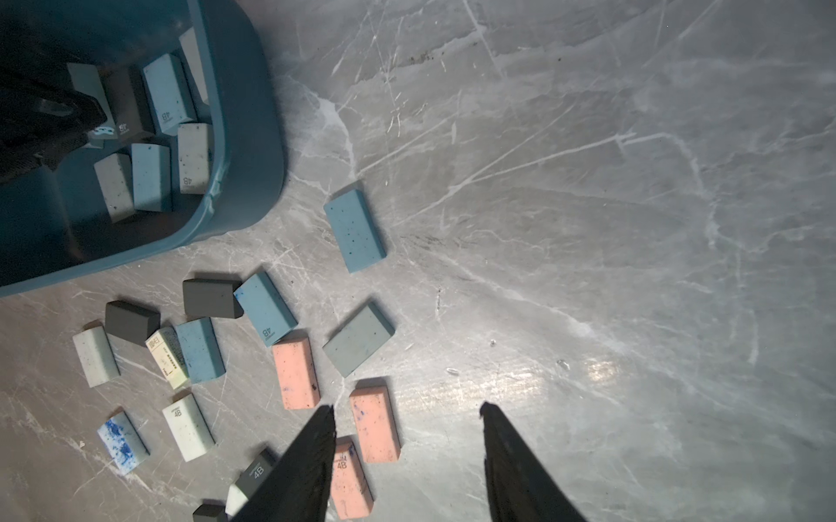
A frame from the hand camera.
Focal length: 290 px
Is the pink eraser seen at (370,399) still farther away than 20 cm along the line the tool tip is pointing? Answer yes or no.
No.

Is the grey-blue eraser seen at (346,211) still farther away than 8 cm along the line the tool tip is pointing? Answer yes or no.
Yes.

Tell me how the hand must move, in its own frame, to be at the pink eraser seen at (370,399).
In the end effector's own frame, reaching the pink eraser seen at (370,399) takes a move of 2.6 cm to the left, 7.7 cm down and 6.9 cm forward.

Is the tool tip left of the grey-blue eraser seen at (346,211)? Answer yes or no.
No.

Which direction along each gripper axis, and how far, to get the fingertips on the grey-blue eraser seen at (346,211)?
It's 4.1 cm to the left, 2.8 cm up and 11.4 cm forward.

